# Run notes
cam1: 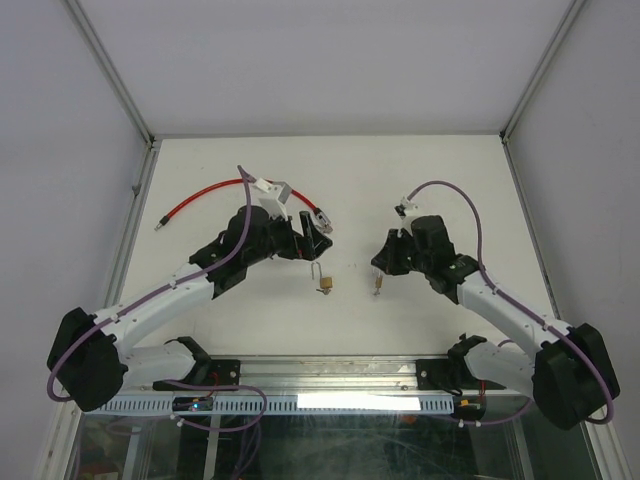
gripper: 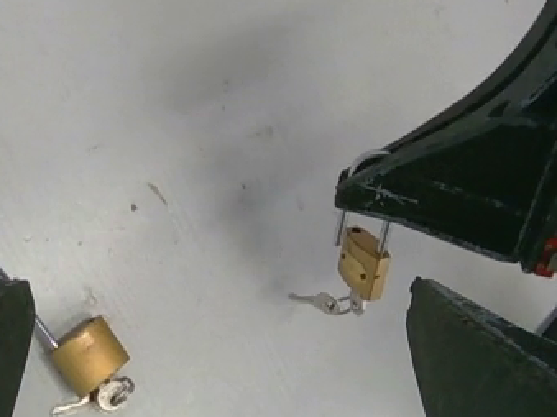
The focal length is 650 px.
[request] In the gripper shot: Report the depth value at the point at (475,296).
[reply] around 486 mm
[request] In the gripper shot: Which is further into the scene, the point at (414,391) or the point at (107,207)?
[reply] the point at (414,391)
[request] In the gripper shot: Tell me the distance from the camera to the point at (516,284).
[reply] around 521 mm
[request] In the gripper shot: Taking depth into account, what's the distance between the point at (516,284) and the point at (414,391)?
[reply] around 146 mm
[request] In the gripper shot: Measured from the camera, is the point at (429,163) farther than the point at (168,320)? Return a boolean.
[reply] false
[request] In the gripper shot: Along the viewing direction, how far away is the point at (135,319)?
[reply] around 318 mm
